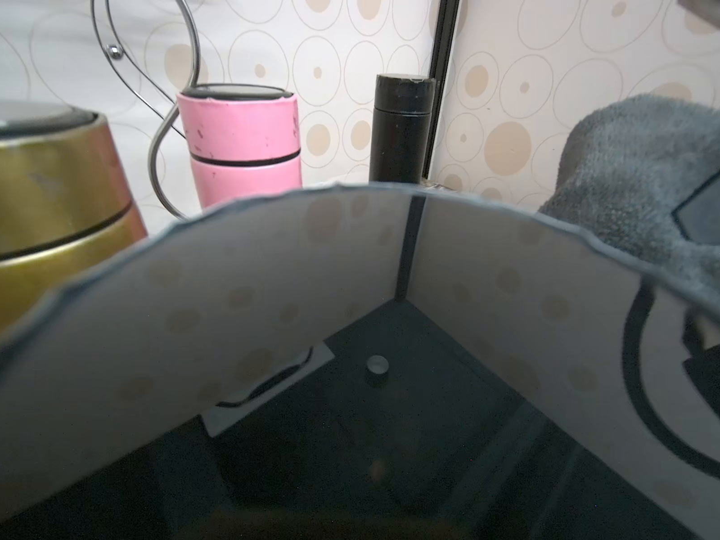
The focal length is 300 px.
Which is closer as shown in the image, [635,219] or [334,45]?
[635,219]

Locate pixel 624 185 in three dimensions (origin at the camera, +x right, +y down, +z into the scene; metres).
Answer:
(0.101, -0.030, 0.114)

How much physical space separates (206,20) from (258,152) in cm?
42.2

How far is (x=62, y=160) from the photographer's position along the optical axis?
0.284 feet

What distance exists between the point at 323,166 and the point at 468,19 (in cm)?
42.8

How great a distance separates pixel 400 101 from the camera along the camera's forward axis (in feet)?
1.001

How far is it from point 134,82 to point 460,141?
25.61 inches

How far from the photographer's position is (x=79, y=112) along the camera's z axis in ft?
0.327

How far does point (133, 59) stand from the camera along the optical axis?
15.79 inches

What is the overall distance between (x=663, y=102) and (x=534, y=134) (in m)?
0.573

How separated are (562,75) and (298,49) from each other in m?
0.478

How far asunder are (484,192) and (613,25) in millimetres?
335

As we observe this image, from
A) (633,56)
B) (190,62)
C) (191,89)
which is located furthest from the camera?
(633,56)

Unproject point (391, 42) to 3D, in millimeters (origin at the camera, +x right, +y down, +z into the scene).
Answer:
(66, -441, 624)

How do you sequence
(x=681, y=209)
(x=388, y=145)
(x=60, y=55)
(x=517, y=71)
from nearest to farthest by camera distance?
(x=681, y=209) < (x=388, y=145) < (x=60, y=55) < (x=517, y=71)

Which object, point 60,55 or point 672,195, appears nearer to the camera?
point 672,195

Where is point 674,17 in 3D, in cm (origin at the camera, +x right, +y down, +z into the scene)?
(45.2, -34.0, 42.9)

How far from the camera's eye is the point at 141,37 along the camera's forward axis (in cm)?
39.7

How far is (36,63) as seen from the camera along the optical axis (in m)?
0.350

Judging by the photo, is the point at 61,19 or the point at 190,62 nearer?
the point at 61,19

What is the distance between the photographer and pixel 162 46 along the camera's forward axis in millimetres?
414

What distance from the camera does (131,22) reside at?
1.263 ft

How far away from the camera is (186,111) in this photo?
15.1cm
